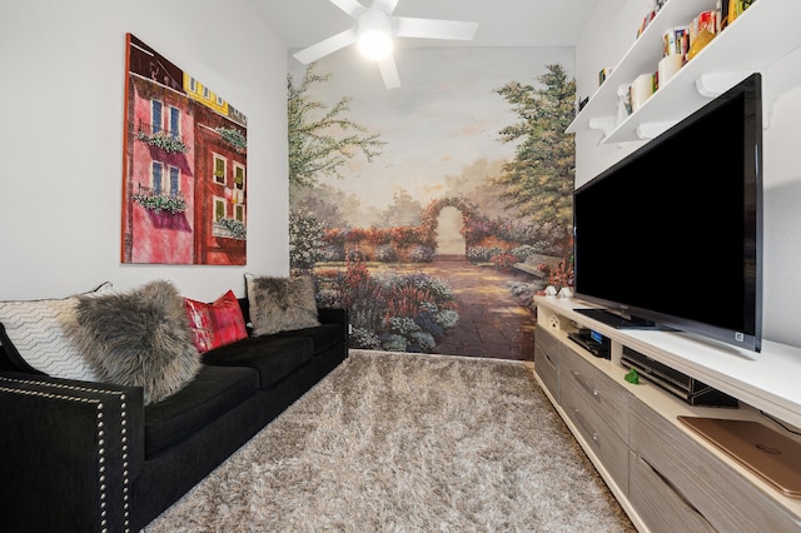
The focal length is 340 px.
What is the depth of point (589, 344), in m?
1.864
